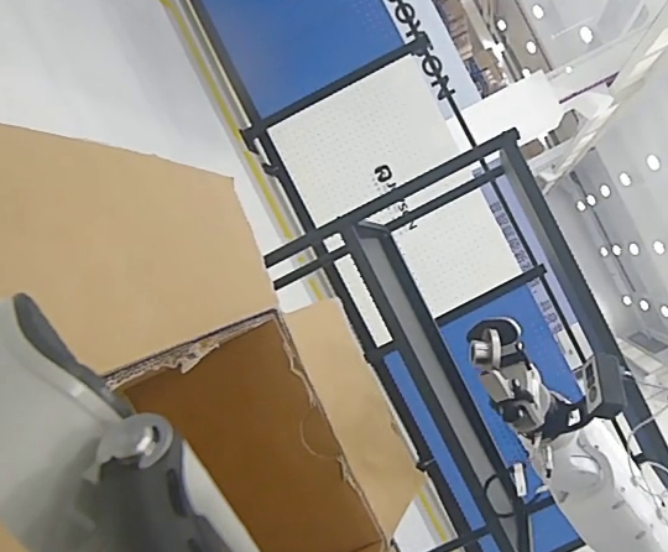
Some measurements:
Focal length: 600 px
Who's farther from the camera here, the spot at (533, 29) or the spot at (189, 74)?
spot at (533, 29)
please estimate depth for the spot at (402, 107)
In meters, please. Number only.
3.20
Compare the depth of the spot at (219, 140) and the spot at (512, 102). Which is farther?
spot at (512, 102)
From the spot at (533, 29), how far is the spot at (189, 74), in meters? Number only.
4.44
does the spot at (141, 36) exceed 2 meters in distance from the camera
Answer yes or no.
yes
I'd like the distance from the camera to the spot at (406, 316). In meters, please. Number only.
1.19
